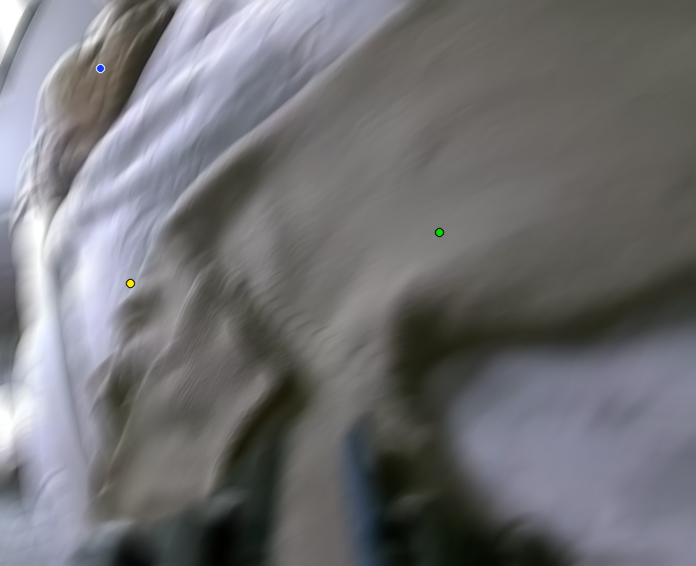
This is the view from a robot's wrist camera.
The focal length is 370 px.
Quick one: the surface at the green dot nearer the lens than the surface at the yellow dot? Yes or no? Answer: yes
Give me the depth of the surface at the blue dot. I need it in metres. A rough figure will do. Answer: 0.34 m
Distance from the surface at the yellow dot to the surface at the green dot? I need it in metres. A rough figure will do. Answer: 0.28 m
